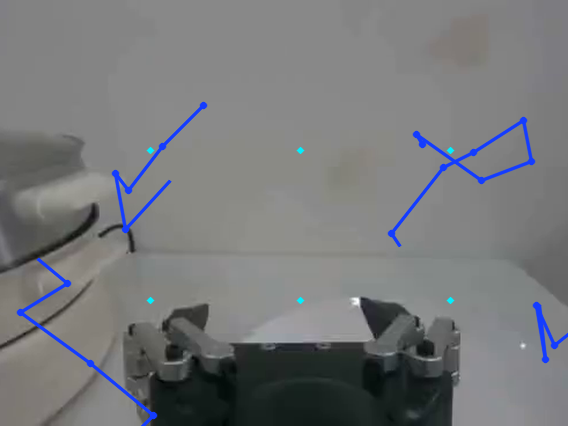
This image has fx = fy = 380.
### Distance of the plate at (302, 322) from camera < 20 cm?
no

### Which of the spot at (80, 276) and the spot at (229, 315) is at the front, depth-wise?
the spot at (80, 276)

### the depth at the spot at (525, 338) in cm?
42.0 cm

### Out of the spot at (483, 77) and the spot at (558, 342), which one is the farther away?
the spot at (483, 77)

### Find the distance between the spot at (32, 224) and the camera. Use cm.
26.8 cm

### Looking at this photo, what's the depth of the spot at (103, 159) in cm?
60.7 cm

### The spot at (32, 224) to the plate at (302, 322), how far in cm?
28.9 cm

